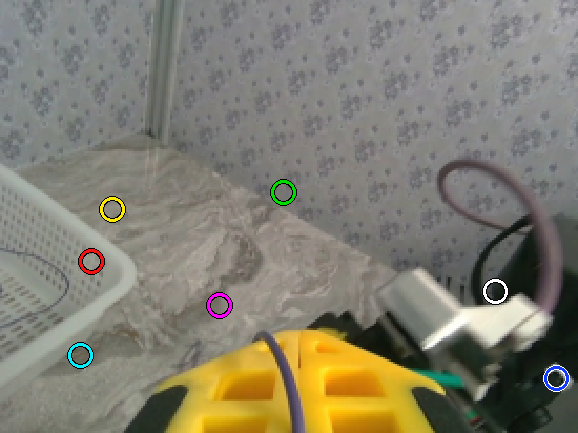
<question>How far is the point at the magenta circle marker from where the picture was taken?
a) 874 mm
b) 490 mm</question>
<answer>b) 490 mm</answer>
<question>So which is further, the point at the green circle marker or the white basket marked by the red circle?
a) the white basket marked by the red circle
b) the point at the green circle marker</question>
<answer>b) the point at the green circle marker</answer>
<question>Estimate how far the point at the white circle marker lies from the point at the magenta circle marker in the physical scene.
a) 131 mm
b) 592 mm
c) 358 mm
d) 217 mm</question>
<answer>c) 358 mm</answer>
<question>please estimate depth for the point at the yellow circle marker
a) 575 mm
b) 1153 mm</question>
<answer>a) 575 mm</answer>
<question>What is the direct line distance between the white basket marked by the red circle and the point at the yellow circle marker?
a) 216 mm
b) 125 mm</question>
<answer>a) 216 mm</answer>
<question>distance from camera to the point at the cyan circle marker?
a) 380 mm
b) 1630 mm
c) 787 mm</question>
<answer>a) 380 mm</answer>
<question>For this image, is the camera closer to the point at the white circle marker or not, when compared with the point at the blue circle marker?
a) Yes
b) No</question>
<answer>a) Yes</answer>
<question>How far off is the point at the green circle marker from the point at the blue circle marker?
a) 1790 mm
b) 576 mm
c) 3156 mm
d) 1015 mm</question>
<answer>b) 576 mm</answer>
